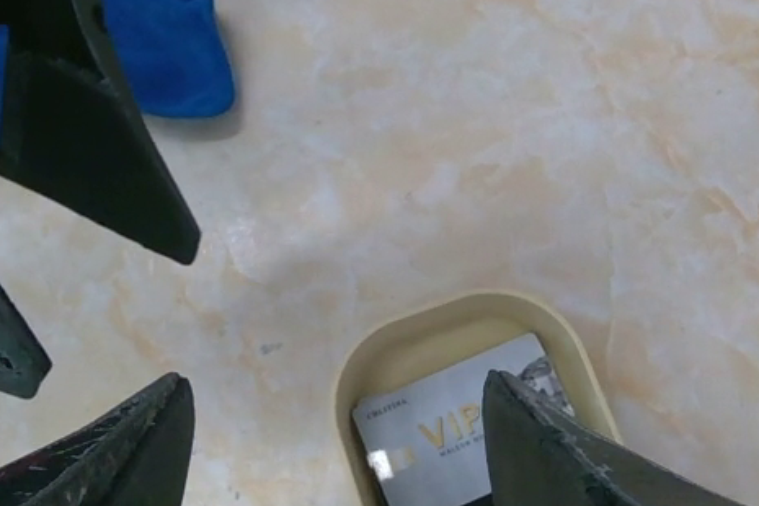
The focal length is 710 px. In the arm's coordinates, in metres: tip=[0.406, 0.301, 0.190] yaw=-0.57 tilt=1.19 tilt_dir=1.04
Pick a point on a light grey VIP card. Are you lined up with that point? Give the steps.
Light grey VIP card: pixel (420, 428)
Where the gripper would land if lowered vertically: (381, 455)
Error right in the image ≈ 0.016 m
Error up in the image ≈ 0.012 m
Image right, in the arm's axes = (cos(yaw), sin(yaw)) = (cos(-0.57), sin(-0.57)) = (0.842, -0.540)
Image up, in the arm's axes = (-sin(yaw), cos(yaw)) = (0.540, 0.842)
Move = error right * image right + error up * image up = 0.016 * (0.842, -0.540) + 0.012 * (0.540, 0.842) = (0.020, 0.001) m
New position = tip + move = (0.406, 0.301) + (0.020, 0.001) = (0.426, 0.302) m
Distance to move = sqrt(0.020^2 + 0.001^2) = 0.02002 m
Lined up (within 0.02 m)? 0.02002 >= 0.02, so no
